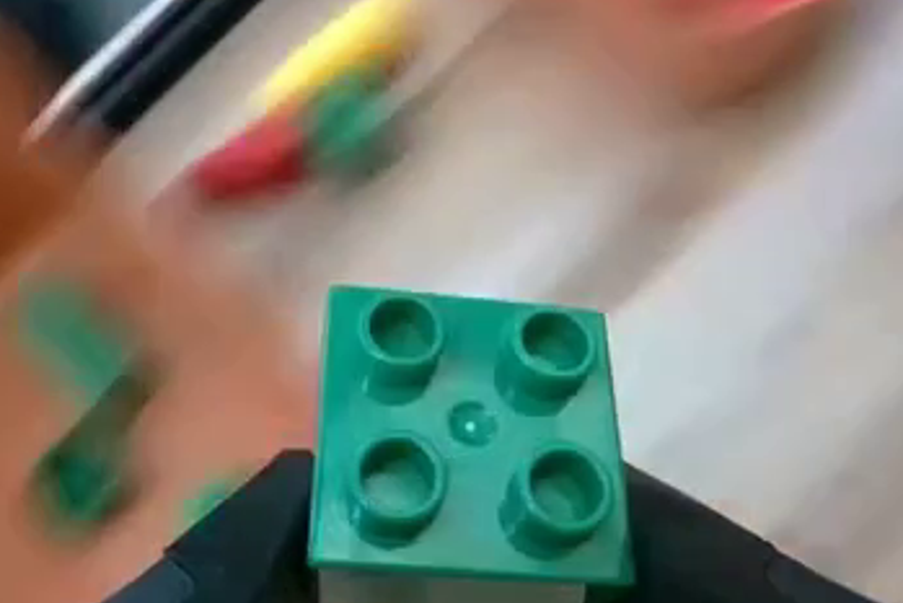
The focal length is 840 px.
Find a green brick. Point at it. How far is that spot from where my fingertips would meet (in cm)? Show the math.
Where the fingertips would meet: at (434, 498), depth ≈ 11.0 cm
Green brick: at (467, 524), depth ≈ 8.2 cm
Ahead = object depth - fingertip depth = 8.2 - 11.0 = -2.8 cm
Right of the fingertips ≈ 0.1 cm
Down from the fingertips ≈ -0.2 cm
Distance = sqrt(ahead^2 + right^2 + down^2) = sqrt((-2.8)^2 + 0.1^2 + (-0.2)^2) = 2.8 cm
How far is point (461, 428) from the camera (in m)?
0.086
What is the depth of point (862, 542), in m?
0.296
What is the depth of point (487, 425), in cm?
8.6
